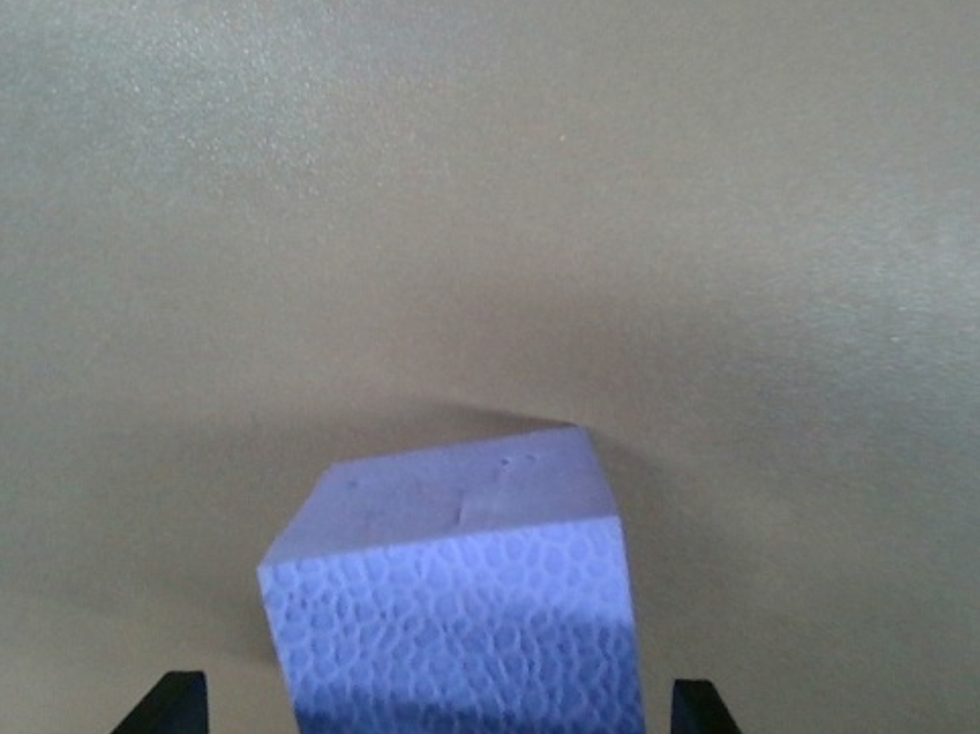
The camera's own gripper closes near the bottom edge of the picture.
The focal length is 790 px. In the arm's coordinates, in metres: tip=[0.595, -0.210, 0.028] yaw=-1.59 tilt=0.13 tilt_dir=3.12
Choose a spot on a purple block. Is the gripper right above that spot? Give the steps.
Purple block: pixel (464, 645)
Going straight down, the gripper lands at: (440, 717)
Offset right in the picture ~ 0.006 m
Offset up in the picture ~ 0.031 m
Picture right, in the arm's axes = (cos(yaw), sin(yaw)) = (cos(-1.59), sin(-1.59)) = (-0.019, -1.000)
Picture up, in the arm's axes = (-sin(yaw), cos(yaw)) = (1.000, -0.019)
Move = offset right * picture right + offset up * picture up = 0.006 * (-0.019, -1.000) + 0.031 * (1.000, -0.019) = (0.031, -0.007) m
New position = tip + move = (0.595, -0.210) + (0.031, -0.007) = (0.626, -0.217) m
Distance to move = sqrt(0.031**2 + (-0.007)**2) = 0.032 m
Lined up (within 0.02 m)? 0.032 >= 0.02, so no
